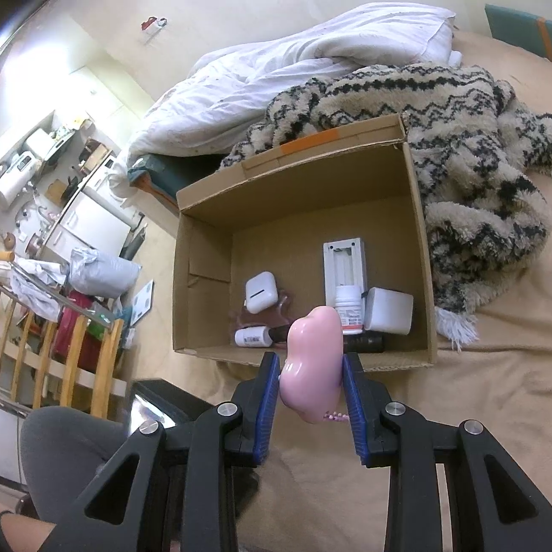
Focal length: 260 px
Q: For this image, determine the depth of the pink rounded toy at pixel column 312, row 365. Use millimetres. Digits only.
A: 114
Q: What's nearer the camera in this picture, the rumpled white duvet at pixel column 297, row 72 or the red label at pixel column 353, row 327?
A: red label
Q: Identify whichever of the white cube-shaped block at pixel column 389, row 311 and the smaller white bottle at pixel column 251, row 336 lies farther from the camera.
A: smaller white bottle
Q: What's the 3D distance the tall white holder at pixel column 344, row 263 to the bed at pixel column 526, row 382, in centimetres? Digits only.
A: 23.9
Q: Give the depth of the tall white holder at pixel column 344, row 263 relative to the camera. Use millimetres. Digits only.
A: 291
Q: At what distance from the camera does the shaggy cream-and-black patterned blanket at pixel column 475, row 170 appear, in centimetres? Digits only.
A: 22.4
